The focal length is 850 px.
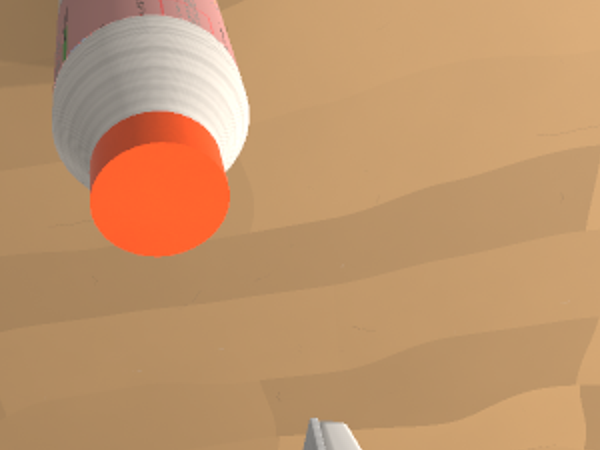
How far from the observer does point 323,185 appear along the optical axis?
1.051 ft

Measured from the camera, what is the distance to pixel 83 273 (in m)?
0.32

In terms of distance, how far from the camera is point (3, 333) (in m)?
0.33

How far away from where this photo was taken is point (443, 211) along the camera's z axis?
339mm

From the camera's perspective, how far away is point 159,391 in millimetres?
370

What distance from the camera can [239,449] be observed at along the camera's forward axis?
40.3cm

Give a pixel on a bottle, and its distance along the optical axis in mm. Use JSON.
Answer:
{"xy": [147, 93], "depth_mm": 185}
